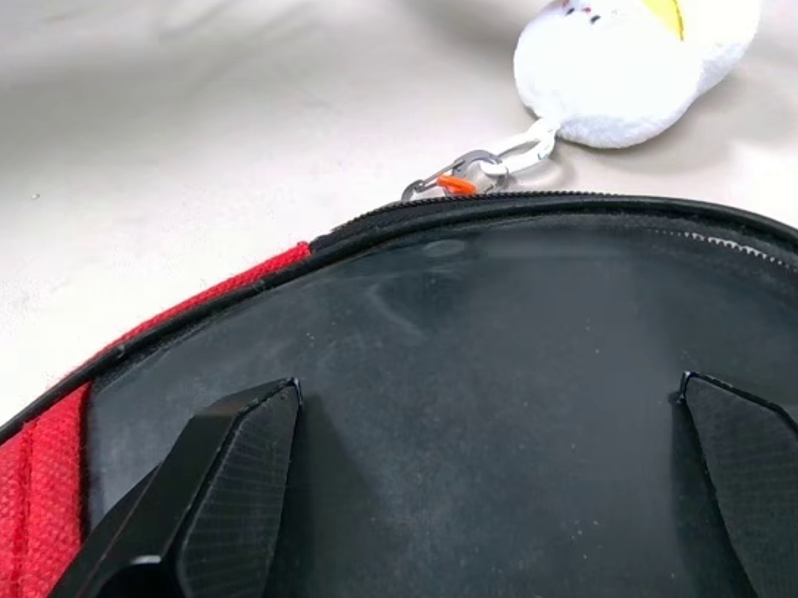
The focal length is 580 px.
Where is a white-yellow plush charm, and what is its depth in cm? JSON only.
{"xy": [612, 68], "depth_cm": 14.7}
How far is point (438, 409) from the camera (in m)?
0.10
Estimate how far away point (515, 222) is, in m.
0.13
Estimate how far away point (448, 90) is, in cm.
17.4
